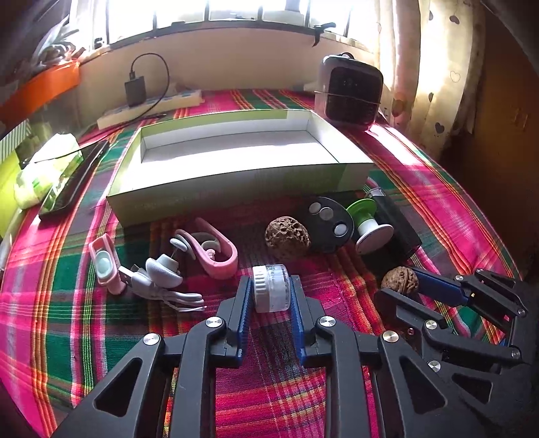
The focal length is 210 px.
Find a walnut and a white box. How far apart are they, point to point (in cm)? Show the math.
Walnut: at (287, 238), depth ≈ 12.6 cm
White box: at (219, 160), depth ≈ 21.7 cm
Offset across the image ≈ 10.5 cm
Depth offset = 21.7 - 12.6 = 9.1 cm
Distance = sqrt(offset across the image^2 + depth offset^2) = sqrt(10.5^2 + 9.1^2) = 13.9 cm
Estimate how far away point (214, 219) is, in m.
0.16
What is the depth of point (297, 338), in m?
0.08
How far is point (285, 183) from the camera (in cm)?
17.0
